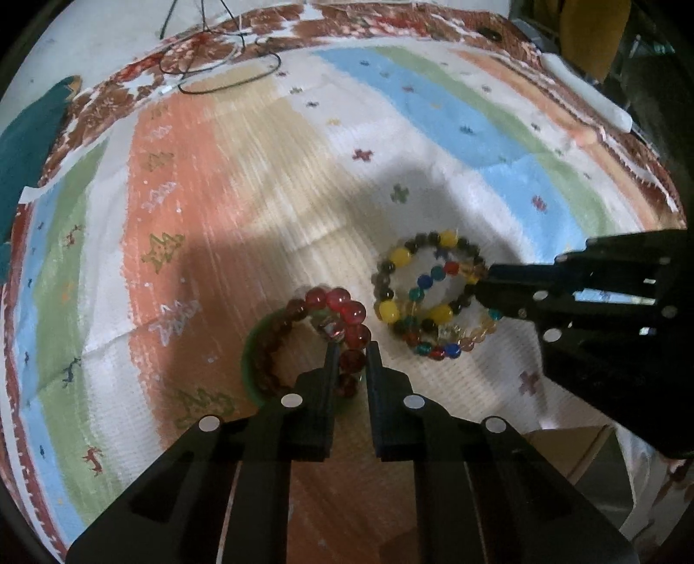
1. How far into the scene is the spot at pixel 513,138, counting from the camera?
25.8 cm.
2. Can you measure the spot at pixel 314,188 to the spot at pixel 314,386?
16.3 cm.
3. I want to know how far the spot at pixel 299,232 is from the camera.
18.5 cm.
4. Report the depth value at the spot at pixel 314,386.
8.5 cm.
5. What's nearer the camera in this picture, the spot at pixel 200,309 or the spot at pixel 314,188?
The spot at pixel 200,309.
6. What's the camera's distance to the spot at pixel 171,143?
22.5 cm.
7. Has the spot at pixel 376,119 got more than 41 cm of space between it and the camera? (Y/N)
N.
